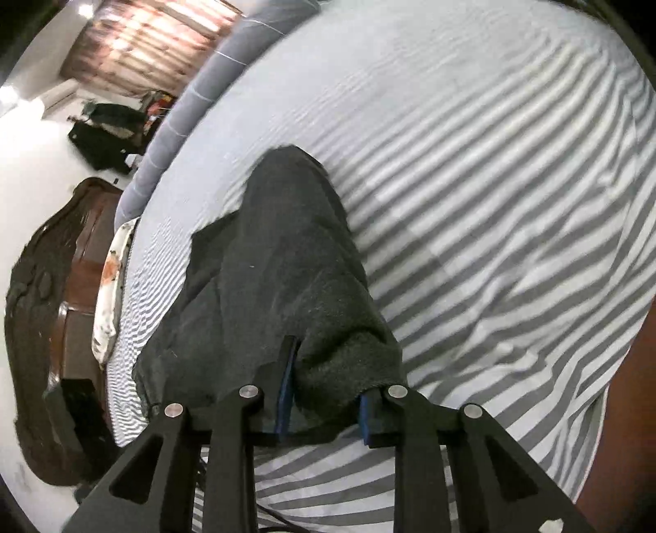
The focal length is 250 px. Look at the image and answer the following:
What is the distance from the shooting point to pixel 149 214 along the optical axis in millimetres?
822

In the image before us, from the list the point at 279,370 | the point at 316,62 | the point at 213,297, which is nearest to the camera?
the point at 279,370

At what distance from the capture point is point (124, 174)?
5.490 feet

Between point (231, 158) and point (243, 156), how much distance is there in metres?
0.053

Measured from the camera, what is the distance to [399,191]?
16.2 cm

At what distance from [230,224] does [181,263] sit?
0.170 metres

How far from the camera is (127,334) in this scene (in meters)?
0.575

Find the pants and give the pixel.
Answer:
(287, 267)

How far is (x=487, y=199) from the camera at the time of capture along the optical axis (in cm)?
12.5

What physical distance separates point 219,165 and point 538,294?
475 millimetres

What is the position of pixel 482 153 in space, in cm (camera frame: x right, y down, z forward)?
(10.4, -8.3, 13.0)

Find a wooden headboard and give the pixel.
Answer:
(49, 287)

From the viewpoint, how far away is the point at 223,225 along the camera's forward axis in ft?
0.898

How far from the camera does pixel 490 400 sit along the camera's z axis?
0.304 feet

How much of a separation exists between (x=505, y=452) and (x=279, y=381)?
0.258 feet

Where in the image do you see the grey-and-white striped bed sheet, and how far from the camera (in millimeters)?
[492, 185], 124 millimeters

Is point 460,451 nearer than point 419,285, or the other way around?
point 460,451

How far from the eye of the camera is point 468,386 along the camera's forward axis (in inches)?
4.06

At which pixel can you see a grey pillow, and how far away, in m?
[197, 107], 0.769 m

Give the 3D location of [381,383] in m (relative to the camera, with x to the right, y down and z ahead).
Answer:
(0.020, 0.038, 0.085)

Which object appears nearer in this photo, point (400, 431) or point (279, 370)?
point (400, 431)
